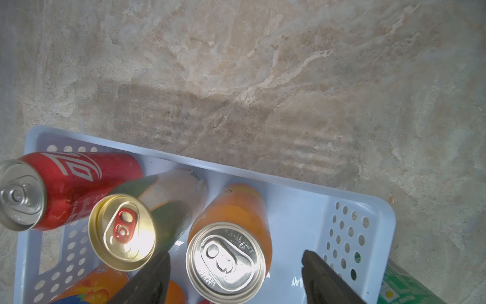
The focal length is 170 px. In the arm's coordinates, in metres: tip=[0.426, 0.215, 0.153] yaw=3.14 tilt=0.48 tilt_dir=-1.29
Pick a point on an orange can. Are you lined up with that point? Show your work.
Orange can: at (228, 255)
Where the gripper would land: (240, 242)
Gap right in the picture ~ -0.008 m
Gap up in the picture ~ -0.009 m
Picture right, in the arm's axes = (cos(yaw), sin(yaw)) = (cos(3.14), sin(3.14)) = (-1.000, 0.002)
Picture up, in the arm's axes = (-sin(yaw), cos(yaw)) = (-0.002, -1.000)
Move = gap right * picture right + gap up * picture up = -0.008 * (-1.000, 0.002) + (-0.009) * (-0.002, -1.000) = (0.008, 0.009) m
Goal = tip + move = (0.426, 0.215) + (0.008, 0.009) = (0.434, 0.224) m
Length of the move = sqrt(0.008**2 + 0.009**2) = 0.012 m
Lined up (within 0.02 m)? 0.012 < 0.02, so yes
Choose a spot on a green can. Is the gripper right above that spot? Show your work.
Green can: at (145, 213)
Where the gripper would land: (240, 242)
Gap right in the picture ~ -0.069 m
Gap up in the picture ~ 0.015 m
Picture right, in the arm's axes = (cos(yaw), sin(yaw)) = (cos(3.14), sin(3.14)) = (-1.000, 0.002)
Picture up, in the arm's axes = (-sin(yaw), cos(yaw)) = (-0.002, -1.000)
Move = gap right * picture right + gap up * picture up = -0.069 * (-1.000, 0.002) + 0.015 * (-0.002, -1.000) = (0.069, -0.015) m
Goal = tip + move = (0.426, 0.215) + (0.069, -0.015) = (0.495, 0.200) m
Length of the move = sqrt(0.069**2 + (-0.015)**2) = 0.071 m
Lined up (within 0.02 m)? 0.071 >= 0.02, so no
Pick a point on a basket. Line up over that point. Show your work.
Basket: at (336, 223)
Where the gripper would land: (240, 242)
Gap right in the picture ~ 0.095 m
Gap up in the picture ~ -0.011 m (measured in the arm's xy plane; from this camera angle, the point appears above the landing spot)
Picture right, in the arm's axes = (cos(yaw), sin(yaw)) = (cos(3.14), sin(3.14)) = (-1.000, 0.002)
Picture up, in the arm's axes = (-sin(yaw), cos(yaw)) = (-0.002, -1.000)
Move = gap right * picture right + gap up * picture up = 0.095 * (-1.000, 0.002) + (-0.011) * (-0.002, -1.000) = (-0.095, 0.011) m
Goal = tip + move = (0.426, 0.215) + (-0.095, 0.011) = (0.331, 0.226) m
Length of the move = sqrt((-0.095)**2 + 0.011**2) = 0.096 m
Lined up before moving (within 0.02 m)? 0.096 >= 0.02, so no
